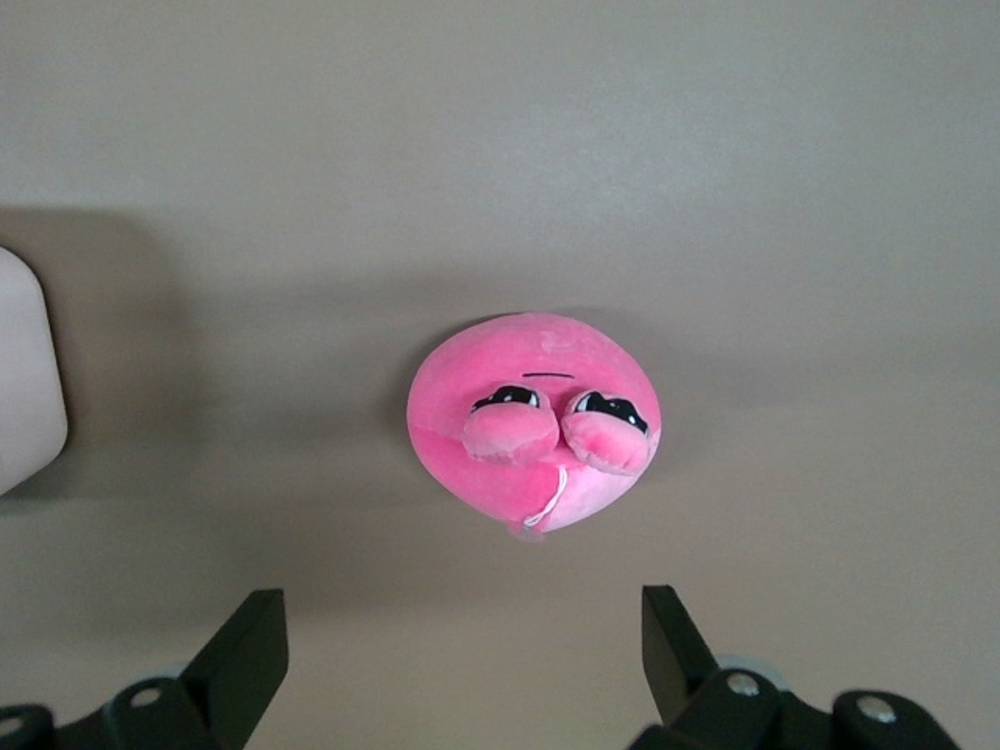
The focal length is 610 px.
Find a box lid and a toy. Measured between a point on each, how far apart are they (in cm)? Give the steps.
Box lid: pixel (24, 375), depth ≈ 44.5 cm
Toy: pixel (532, 416), depth ≈ 33.0 cm
Gap in the image plane ≈ 37.2 cm
Depth gap = 44.5 − 33.0 = 11.5 cm
Straight-line distance = √(gap in the image plane² + depth gap²) = √(37.2² + 11.5²) = 38.9 cm
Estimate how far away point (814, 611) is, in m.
0.57
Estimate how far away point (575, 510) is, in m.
0.40
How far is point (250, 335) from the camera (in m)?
0.50
